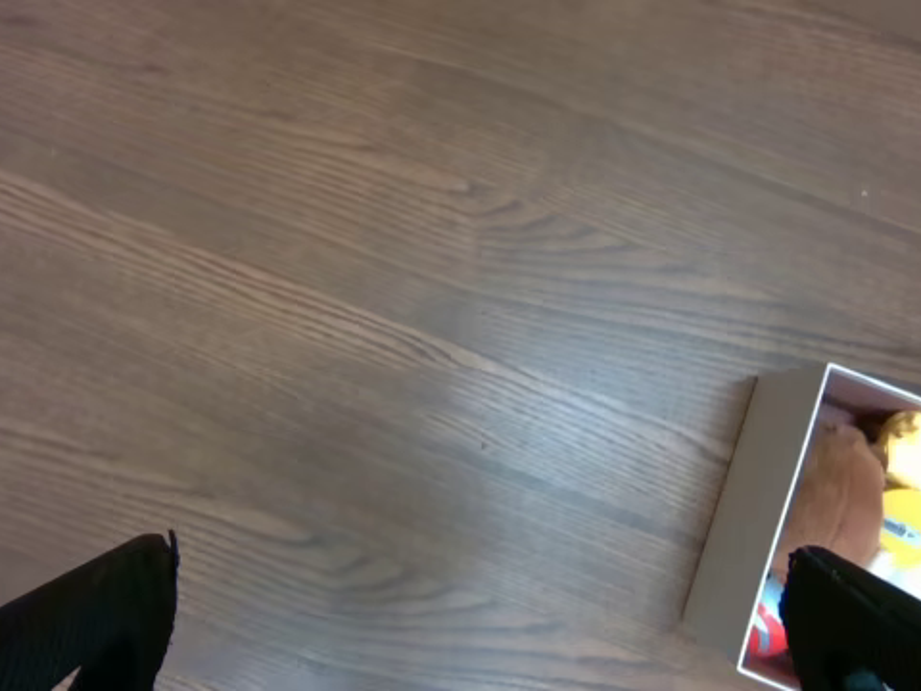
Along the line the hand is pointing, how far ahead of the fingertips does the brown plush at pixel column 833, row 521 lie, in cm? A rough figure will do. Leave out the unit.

22

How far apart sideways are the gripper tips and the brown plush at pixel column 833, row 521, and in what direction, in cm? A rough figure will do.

right: 21

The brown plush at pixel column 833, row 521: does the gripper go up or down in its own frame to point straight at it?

down

